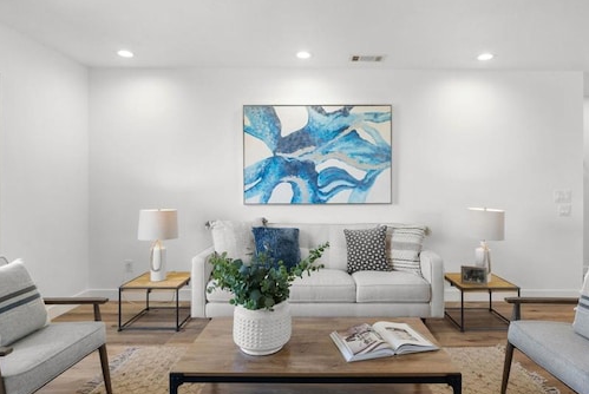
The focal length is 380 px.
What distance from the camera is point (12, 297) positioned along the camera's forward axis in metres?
2.06

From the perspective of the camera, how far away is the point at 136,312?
388 cm

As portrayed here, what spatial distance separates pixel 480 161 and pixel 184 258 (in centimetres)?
343

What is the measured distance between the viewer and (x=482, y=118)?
4.02m

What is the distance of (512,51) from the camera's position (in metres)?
3.39

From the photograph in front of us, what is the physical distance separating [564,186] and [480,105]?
4.24 feet

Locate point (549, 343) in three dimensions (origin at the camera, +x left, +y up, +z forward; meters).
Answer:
(-1.30, -0.75, 1.83)

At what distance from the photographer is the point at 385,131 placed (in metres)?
4.03

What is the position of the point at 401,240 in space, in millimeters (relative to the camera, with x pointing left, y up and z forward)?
(-1051, -418, 3594)

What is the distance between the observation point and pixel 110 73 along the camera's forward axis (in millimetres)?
4223

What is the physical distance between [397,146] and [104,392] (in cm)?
333

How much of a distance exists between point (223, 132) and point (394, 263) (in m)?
2.27

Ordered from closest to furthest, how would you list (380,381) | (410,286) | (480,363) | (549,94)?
(380,381) → (480,363) → (410,286) → (549,94)

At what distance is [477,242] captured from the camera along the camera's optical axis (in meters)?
4.02

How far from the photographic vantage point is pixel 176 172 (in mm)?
4205

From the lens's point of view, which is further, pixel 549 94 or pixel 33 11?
pixel 549 94

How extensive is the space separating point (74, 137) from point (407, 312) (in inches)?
146

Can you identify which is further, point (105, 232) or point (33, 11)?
point (105, 232)

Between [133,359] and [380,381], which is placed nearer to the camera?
[380,381]

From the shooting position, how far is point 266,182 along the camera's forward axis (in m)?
4.10

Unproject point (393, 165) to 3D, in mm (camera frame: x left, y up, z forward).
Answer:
(-1090, 343, 4048)

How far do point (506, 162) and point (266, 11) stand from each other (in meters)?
3.00

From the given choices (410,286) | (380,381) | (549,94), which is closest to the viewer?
(380,381)
